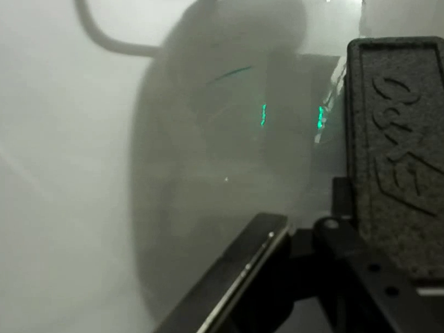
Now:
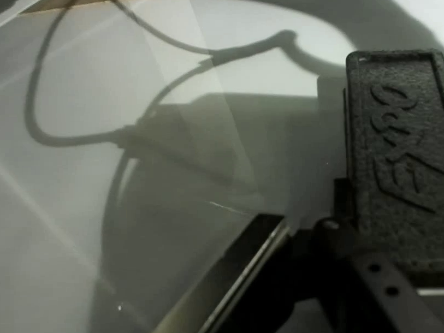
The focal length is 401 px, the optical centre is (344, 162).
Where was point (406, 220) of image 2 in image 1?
moved
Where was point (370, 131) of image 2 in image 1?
moved
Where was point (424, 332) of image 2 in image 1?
on the gripper
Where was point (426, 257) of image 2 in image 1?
moved
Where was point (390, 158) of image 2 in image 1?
moved
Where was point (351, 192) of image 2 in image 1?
on the gripper
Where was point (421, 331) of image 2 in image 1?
on the gripper
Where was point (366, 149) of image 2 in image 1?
moved
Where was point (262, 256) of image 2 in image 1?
on the gripper
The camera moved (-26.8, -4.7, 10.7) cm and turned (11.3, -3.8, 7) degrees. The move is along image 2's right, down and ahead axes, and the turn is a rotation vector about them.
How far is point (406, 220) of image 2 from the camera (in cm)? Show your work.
Match in image 1: it moved, so can't triangulate
Depth by eye ≈ 13.8 cm
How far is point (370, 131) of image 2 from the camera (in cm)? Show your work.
Match in image 1: it moved, so can't triangulate
Depth by eye ≈ 16.4 cm
